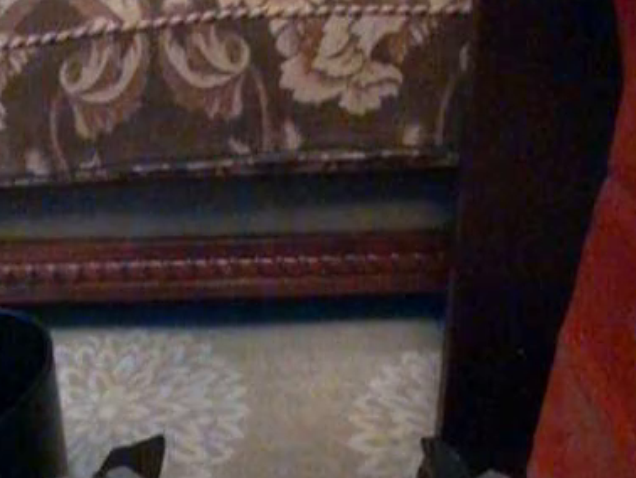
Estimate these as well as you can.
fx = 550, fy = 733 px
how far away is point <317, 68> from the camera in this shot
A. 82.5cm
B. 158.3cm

A.

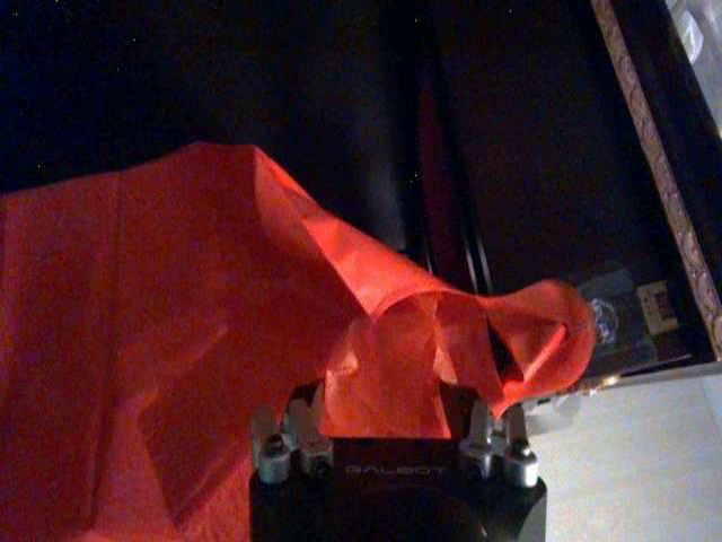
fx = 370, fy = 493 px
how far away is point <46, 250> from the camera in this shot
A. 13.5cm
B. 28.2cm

B.

